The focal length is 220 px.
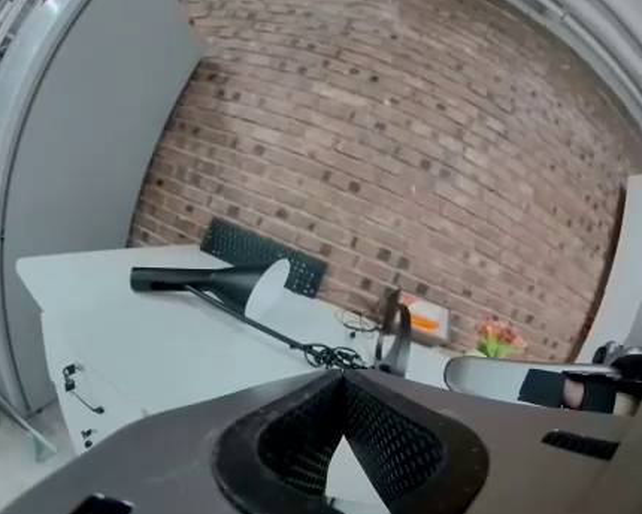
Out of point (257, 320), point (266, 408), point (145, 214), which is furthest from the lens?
point (145, 214)

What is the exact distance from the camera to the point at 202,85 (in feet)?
2.352

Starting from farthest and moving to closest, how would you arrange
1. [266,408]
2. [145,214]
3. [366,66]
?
[145,214] > [366,66] > [266,408]

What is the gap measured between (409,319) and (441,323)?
332mm

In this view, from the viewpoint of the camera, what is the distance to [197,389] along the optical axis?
9.20 inches

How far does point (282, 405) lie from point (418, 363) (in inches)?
22.26

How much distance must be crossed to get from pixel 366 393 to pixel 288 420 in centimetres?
3.5

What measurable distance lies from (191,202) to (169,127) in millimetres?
338

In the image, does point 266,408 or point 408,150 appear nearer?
point 266,408

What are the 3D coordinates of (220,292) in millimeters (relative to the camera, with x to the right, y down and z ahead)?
(-182, 63, 391)

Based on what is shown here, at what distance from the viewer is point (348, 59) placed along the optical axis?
2.182ft

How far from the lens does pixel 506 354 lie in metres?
0.497

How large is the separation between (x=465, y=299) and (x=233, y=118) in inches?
41.73

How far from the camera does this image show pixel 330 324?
57.9 cm

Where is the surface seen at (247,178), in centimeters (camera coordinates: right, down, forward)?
(-25.4, -26.8, 74.0)

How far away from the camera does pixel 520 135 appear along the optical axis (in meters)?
0.633

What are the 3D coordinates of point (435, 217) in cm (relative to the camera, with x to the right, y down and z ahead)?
(38.2, -13.5, 70.1)

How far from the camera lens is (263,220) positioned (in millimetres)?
749

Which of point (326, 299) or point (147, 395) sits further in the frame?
point (326, 299)

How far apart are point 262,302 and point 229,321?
9.2 cm

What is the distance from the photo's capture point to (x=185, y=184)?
75.9cm

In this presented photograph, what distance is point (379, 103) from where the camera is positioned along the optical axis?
2.219 ft

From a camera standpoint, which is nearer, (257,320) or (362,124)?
(257,320)
